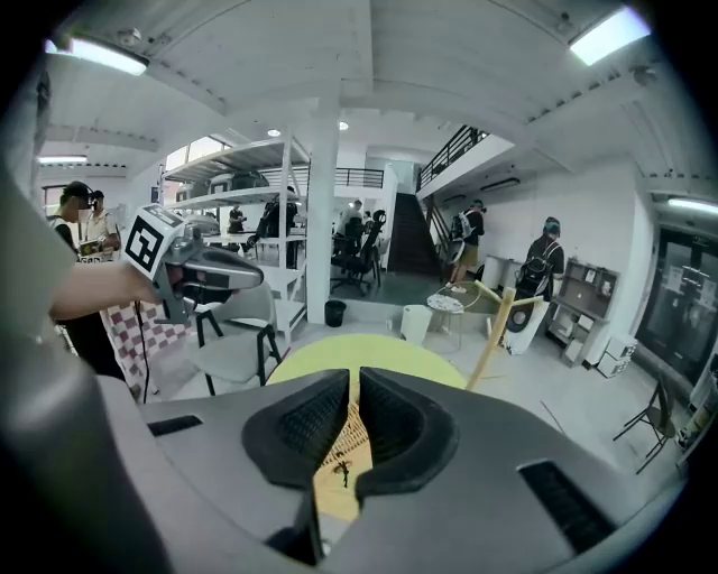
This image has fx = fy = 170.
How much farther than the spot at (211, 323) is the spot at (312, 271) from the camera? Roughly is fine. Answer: 3 feet.
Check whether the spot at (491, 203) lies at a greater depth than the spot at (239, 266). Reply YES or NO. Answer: YES.
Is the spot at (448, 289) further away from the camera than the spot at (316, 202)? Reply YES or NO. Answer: YES.
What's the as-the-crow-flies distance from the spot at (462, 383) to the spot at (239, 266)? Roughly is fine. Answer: 2 feet.
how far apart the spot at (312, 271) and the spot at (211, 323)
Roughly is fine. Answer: 4 feet.
